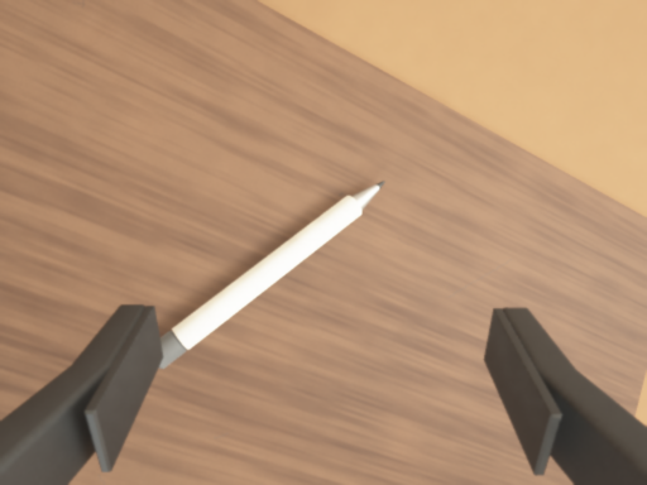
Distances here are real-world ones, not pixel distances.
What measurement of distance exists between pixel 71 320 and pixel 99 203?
0.151ft

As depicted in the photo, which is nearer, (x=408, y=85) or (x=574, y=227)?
(x=408, y=85)

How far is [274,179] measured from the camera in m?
0.216

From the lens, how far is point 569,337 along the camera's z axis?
25.9cm

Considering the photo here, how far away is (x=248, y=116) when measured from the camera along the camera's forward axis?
214mm

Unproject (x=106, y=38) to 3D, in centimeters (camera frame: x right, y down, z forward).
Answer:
(-8.7, -8.2, 19.8)

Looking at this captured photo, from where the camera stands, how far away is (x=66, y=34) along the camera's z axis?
19.4 centimetres

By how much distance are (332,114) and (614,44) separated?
181mm

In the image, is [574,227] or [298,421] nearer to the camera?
[298,421]

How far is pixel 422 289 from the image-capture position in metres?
0.235

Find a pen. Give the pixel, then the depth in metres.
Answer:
[263,275], 0.201 metres

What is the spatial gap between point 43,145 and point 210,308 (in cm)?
8.9

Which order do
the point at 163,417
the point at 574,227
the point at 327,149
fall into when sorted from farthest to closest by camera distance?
the point at 574,227
the point at 327,149
the point at 163,417

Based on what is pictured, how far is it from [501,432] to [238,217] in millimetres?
165

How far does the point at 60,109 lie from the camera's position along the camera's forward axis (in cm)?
19.2

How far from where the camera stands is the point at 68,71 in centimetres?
19.3

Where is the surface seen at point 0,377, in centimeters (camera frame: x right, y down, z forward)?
(-11.8, 4.9, 18.0)

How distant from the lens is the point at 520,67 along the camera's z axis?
26.2 centimetres
